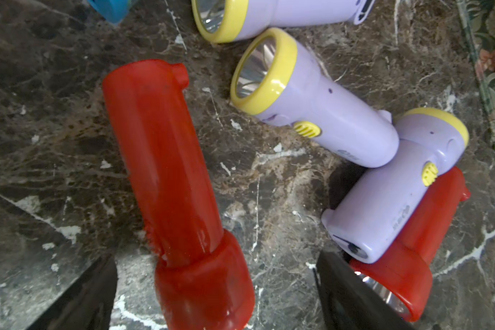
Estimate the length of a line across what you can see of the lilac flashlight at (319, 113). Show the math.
Real size: about 12.1 cm
Endpoints: (243, 55), (384, 164)
Apparent size = sqrt((384 - 243)^2 + (164 - 55)^2) = 178 px
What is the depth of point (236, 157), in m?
0.156
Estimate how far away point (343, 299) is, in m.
0.077
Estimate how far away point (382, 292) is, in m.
0.169
